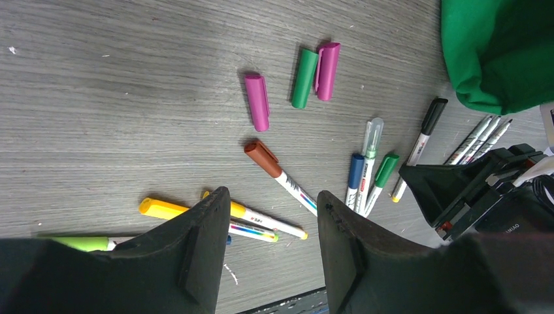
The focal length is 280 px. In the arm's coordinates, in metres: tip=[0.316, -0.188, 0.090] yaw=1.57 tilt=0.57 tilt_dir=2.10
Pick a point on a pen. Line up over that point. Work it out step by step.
Pen: at (257, 150)
Spot straight below the gripper: (224, 133)
Offset right in the image ≈ 0.020 m
Offset up in the image ≈ -0.015 m
Image right, in the arm's axes = (cos(yaw), sin(yaw)) = (cos(1.57), sin(1.57)) = (0.001, 1.000)
Image up, in the arm's axes = (-sin(yaw), cos(yaw)) = (-1.000, 0.001)
Move = offset right × image right + offset up × image up = 0.020 × (0.001, 1.000) + (-0.015) × (-1.000, 0.001) = (0.015, 0.020) m
New position = tip + move = (0.316, -0.188) + (0.015, 0.020) = (0.331, -0.168) m
Length of the move = √(0.015² + 0.020²) = 0.025 m
Lined up already (within 0.02 m)? 0.025 ≥ 0.02, so no
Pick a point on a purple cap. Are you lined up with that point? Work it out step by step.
Purple cap: at (329, 50)
Spot straight below the gripper: (224, 133)
Offset right in the image ≈ 0.077 m
Offset up in the image ≈ 0.051 m
Image right, in the arm's axes = (cos(yaw), sin(yaw)) = (cos(1.57), sin(1.57)) = (0.001, 1.000)
Image up, in the arm's axes = (-sin(yaw), cos(yaw)) = (-1.000, 0.001)
Move = offset right × image right + offset up × image up = 0.077 × (0.001, 1.000) + 0.051 × (-1.000, 0.001) = (-0.051, 0.077) m
New position = tip + move = (0.316, -0.188) + (-0.051, 0.077) = (0.265, -0.111) m
Length of the move = √((-0.051)² + 0.077²) = 0.092 m
Lined up (within 0.02 m)? 0.092 ≥ 0.02, so no
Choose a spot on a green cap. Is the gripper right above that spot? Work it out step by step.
Green cap: at (308, 55)
Spot straight below the gripper: (224, 133)
Offset right in the image ≈ 0.060 m
Offset up in the image ≈ 0.050 m
Image right, in the arm's axes = (cos(yaw), sin(yaw)) = (cos(1.57), sin(1.57)) = (0.001, 1.000)
Image up, in the arm's axes = (-sin(yaw), cos(yaw)) = (-1.000, 0.001)
Move = offset right × image right + offset up × image up = 0.060 × (0.001, 1.000) + 0.050 × (-1.000, 0.001) = (-0.050, 0.060) m
New position = tip + move = (0.316, -0.188) + (-0.050, 0.060) = (0.266, -0.128) m
Length of the move = √((-0.050)² + 0.060²) = 0.078 m
Lined up (within 0.02 m)? 0.078 ≥ 0.02, so no
